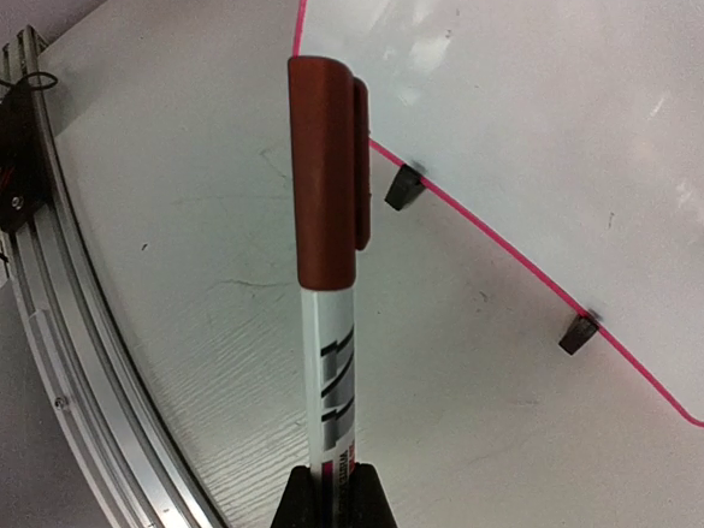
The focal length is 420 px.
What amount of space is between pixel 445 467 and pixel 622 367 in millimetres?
150

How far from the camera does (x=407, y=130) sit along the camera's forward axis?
0.843 feet

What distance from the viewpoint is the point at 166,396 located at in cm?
27.9

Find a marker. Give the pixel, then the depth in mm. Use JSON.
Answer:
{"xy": [335, 379], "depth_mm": 80}

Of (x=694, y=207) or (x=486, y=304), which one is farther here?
(x=486, y=304)

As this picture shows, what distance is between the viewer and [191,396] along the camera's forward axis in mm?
278

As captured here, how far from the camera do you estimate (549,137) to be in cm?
19.8

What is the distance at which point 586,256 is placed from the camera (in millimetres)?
225

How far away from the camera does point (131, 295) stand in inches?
11.79

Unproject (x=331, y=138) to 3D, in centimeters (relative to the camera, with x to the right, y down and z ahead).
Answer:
(-0.3, -2.2, 7.0)

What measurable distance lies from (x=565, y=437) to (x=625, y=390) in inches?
2.33

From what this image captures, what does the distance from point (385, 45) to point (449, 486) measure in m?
0.29

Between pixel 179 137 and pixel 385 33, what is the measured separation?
0.20 m

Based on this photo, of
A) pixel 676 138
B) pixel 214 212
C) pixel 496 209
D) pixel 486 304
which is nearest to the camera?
pixel 676 138

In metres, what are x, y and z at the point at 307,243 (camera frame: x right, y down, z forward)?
(-0.008, -0.004, 0.073)

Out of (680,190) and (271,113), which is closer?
(680,190)

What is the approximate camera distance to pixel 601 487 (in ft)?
0.78

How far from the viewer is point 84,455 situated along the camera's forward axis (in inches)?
10.30
